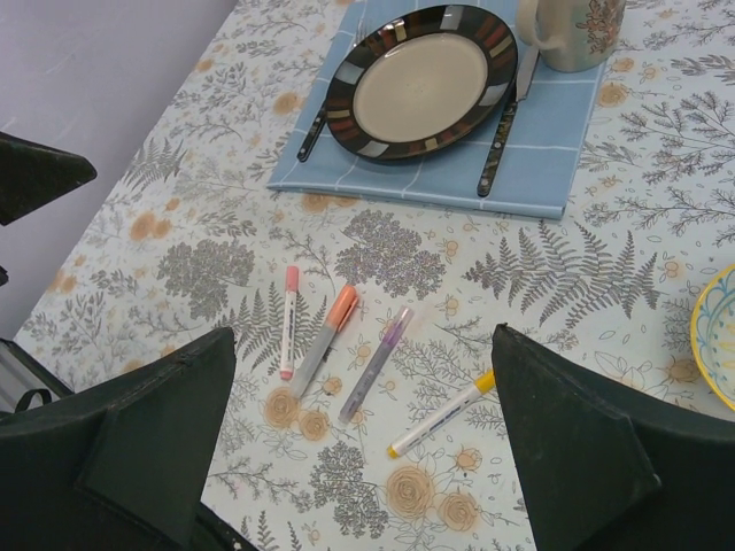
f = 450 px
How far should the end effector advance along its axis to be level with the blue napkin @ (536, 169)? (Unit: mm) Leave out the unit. 279
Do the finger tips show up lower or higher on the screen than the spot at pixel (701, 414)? higher
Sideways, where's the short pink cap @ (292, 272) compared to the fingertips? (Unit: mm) left 82
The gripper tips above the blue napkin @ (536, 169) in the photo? no
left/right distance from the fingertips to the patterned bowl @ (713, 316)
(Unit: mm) right 236
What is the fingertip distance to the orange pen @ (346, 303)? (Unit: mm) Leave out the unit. 288
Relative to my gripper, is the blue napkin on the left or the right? right
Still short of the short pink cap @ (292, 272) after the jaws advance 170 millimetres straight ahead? yes
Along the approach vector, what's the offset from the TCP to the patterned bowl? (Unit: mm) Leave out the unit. 96
